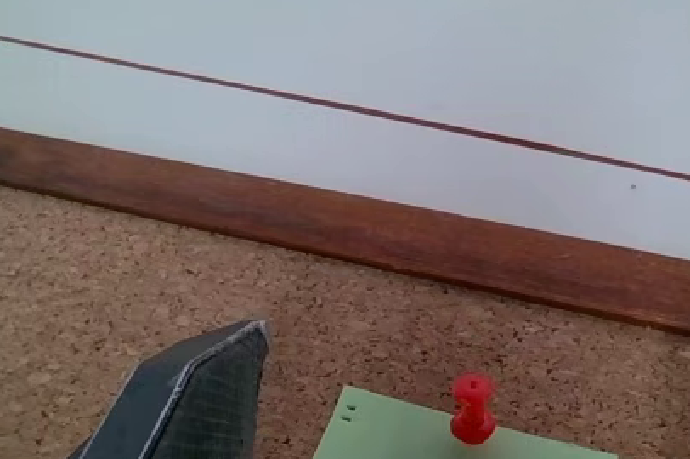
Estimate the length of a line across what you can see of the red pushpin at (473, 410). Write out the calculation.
Actual size ~ 1.3 cm
Endpoints: (473, 374), (473, 444)
Size in pixels = 444 - 374 = 70 px
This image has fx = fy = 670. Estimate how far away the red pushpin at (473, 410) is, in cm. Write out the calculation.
Depth = focal length * actual size / size in pixels = 670 * 1.3 / 70 = 12.4 cm
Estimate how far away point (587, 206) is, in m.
0.162
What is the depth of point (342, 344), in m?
0.135
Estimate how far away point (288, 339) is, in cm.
13.7
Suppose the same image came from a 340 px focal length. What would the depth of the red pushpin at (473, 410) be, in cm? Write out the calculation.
Depth = focal length * actual size / size in pixels = 340 * 1.3 / 70 = 6.3 cm
